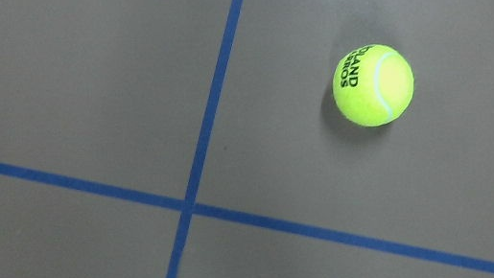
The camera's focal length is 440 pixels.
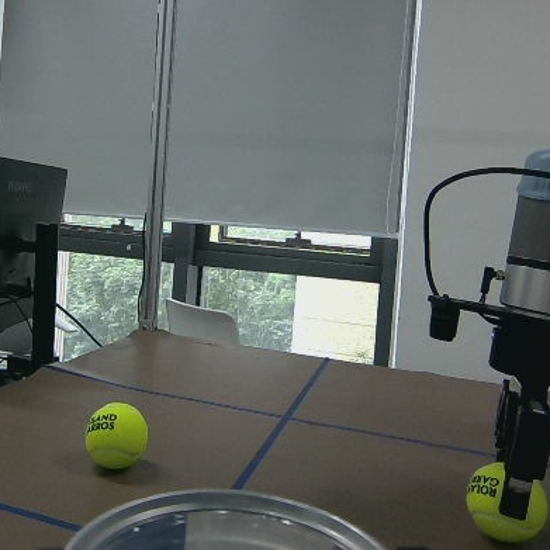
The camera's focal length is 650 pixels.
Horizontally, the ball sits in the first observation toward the right.
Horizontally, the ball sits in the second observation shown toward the left.
